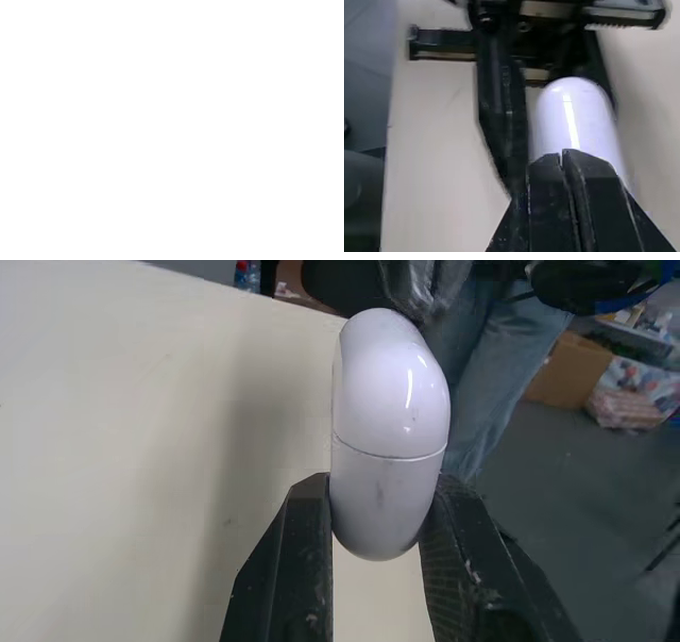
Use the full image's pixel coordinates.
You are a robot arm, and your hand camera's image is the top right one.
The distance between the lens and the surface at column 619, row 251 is 6.3 cm.
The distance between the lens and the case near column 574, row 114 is 13.1 cm.
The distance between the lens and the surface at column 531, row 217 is 6.9 cm.
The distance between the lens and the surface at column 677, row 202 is 22.5 cm.
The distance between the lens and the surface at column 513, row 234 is 6.8 cm.
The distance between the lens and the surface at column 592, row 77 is 17.1 cm.
